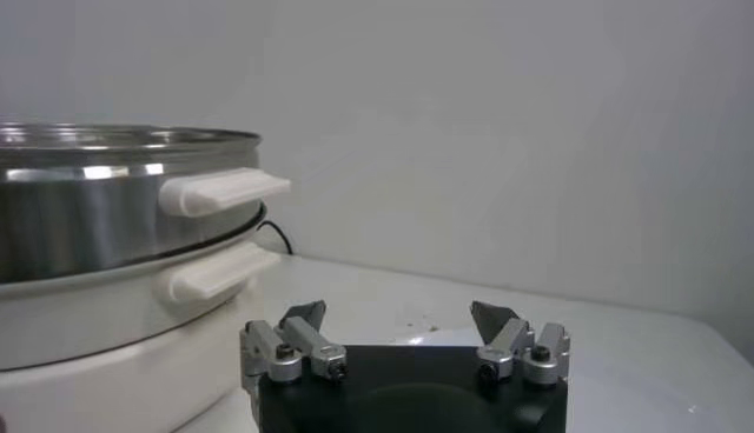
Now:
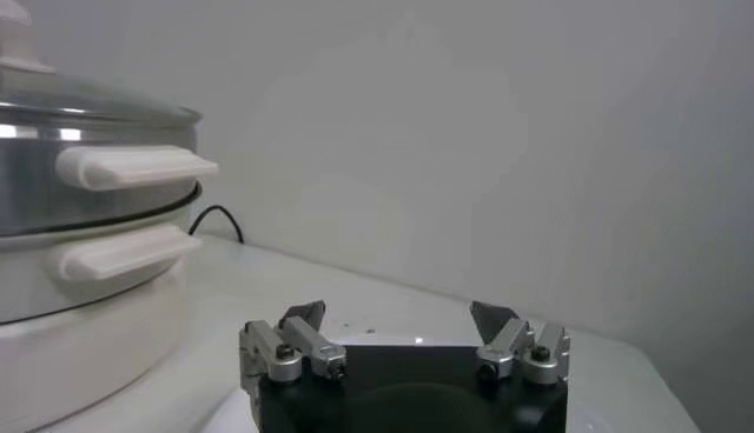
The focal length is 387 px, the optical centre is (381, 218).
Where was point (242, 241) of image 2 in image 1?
[291, 253]
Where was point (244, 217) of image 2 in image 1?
[293, 229]
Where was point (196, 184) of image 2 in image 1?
[260, 202]
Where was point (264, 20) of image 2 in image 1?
[297, 37]
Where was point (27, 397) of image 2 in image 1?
[148, 411]
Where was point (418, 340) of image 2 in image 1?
hidden
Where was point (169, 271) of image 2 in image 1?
[247, 286]
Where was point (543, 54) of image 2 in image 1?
[581, 38]
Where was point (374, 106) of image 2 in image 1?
[412, 108]
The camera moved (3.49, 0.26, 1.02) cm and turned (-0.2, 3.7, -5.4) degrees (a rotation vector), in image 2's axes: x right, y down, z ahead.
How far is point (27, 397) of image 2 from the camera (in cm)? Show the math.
Match in image 1: (148, 411)
Lens distortion: small
Without the rotation = (148, 411) rotated by (0.2, -3.7, 5.4) degrees = (95, 393)
Parallax in x = 95 - 27 = 68 px
Pixels from centre = 95 - 381 = -286 px
Depth = (focal length · move right - pixels from centre · move ahead) / parallax = (387 · 3.49 - (-286) · 1.02) / 68 = (1350.63 - (-291.72)) / 68 = 1642.35 / 68 = 24.2 cm
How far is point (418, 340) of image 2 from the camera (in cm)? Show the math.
Match in image 1: hidden, so can't triangulate
Depth ≈ 45.2 cm
